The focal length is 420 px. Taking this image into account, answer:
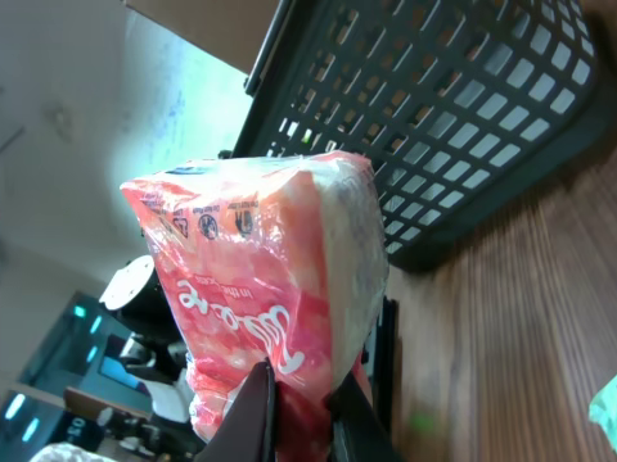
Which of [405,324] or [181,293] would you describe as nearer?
[181,293]

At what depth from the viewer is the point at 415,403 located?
1.399ft

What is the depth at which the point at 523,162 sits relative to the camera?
37.5 cm

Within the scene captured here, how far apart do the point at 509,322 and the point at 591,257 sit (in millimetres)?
84

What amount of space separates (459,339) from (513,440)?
0.11 m

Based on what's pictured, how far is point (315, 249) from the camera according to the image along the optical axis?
2.77 inches

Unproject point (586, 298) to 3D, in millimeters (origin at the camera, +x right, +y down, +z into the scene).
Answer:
(196, 48, 293)

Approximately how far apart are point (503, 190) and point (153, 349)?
0.38m

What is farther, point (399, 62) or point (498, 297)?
point (498, 297)

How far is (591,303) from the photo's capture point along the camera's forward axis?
28.7 cm

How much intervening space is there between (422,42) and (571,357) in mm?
243

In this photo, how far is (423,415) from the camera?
40.5 centimetres

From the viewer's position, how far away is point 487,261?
1.354 ft

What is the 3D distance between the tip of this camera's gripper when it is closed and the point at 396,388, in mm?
418

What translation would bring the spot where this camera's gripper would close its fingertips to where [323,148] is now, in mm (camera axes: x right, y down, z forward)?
(14, -106, 266)

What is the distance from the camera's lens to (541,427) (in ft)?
0.92

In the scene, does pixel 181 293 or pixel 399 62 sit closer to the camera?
pixel 181 293

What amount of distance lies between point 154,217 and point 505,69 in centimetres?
30.3

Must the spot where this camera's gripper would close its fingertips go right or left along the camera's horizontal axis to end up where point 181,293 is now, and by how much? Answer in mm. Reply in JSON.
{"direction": "left", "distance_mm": 29}

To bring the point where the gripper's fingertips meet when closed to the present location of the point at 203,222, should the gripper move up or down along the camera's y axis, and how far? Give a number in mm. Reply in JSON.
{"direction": "up", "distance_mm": 36}

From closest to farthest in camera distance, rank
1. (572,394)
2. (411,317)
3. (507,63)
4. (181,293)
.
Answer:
1. (181,293)
2. (572,394)
3. (507,63)
4. (411,317)

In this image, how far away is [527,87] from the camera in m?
0.32

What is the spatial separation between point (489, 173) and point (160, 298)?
31.6 cm

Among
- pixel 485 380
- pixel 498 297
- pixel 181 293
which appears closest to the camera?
pixel 181 293

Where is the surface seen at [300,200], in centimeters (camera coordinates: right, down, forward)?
(-0.1, -0.5, 6.9)

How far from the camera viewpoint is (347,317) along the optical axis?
76 mm

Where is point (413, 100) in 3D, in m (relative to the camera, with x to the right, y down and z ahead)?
(0.084, -0.105, 0.335)
